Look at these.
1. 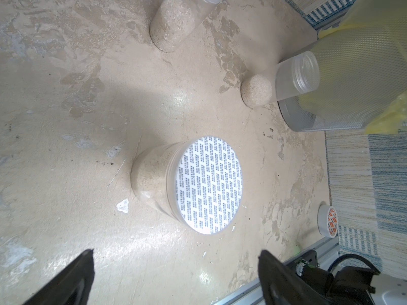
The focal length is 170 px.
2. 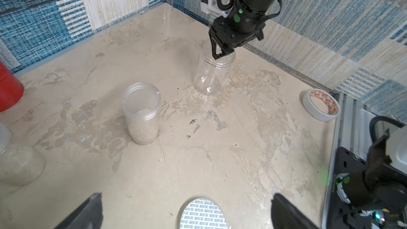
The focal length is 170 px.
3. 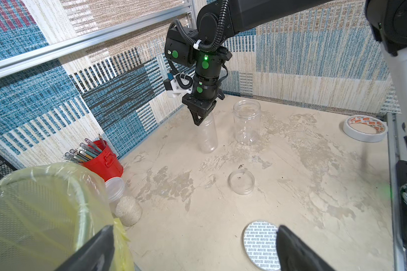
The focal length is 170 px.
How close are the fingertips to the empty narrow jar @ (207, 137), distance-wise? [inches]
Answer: 16.8
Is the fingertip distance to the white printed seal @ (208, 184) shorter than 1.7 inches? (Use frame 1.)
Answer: Nope.
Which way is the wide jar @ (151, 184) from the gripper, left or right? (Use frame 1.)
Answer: left
